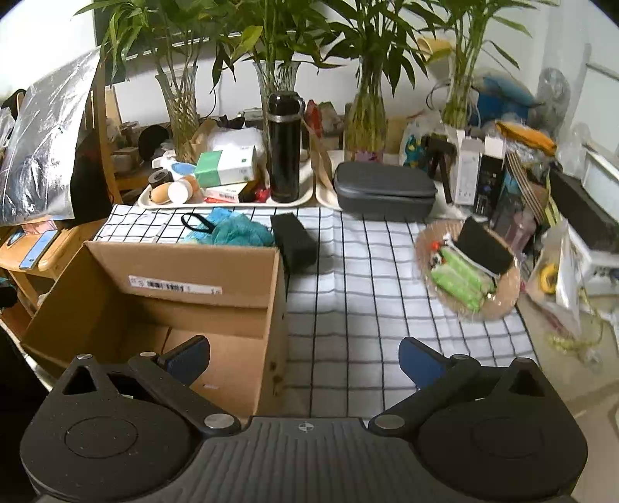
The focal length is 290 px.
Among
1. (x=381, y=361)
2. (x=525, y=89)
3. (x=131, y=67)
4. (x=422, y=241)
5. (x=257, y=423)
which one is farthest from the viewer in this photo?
(x=131, y=67)

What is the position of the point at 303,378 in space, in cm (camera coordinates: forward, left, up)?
(35.4, 0.3, -13.9)

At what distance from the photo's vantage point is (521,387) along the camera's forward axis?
0.068m

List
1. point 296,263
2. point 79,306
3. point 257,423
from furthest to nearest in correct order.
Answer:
1. point 296,263
2. point 79,306
3. point 257,423

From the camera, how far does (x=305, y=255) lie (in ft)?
1.429

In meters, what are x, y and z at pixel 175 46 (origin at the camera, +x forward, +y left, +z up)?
(0.489, 0.312, 0.533)

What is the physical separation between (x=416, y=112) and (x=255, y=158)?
2.601ft

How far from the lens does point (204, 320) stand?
36.9 cm

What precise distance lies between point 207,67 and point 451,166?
41.11 inches

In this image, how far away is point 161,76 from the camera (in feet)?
1.769

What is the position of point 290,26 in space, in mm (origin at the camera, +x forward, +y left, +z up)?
(481, 34, 544)

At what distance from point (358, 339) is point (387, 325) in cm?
5.3

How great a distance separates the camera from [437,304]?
43.8cm

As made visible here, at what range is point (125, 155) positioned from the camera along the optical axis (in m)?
0.911

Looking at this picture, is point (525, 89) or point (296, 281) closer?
point (296, 281)

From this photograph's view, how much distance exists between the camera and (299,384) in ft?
1.146

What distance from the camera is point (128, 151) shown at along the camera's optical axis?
3.053 ft

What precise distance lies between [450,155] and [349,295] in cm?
42.6

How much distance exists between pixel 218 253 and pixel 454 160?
1.889 ft

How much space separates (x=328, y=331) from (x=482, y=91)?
3.430 feet

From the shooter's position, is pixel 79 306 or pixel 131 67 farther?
pixel 131 67

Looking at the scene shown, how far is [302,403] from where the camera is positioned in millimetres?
331

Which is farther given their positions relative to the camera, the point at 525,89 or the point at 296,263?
the point at 525,89
